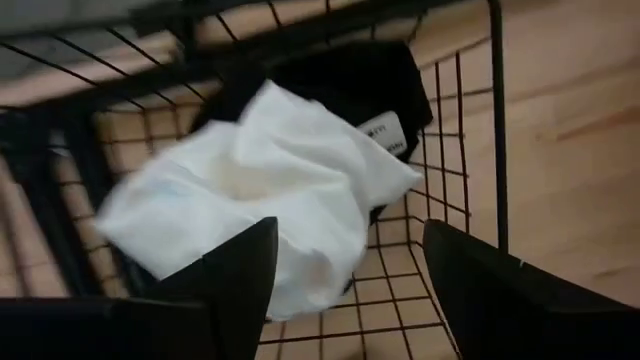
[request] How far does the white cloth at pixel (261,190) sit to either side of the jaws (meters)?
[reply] 0.043 meters left
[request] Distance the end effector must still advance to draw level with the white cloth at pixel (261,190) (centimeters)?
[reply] 6.8 centimeters
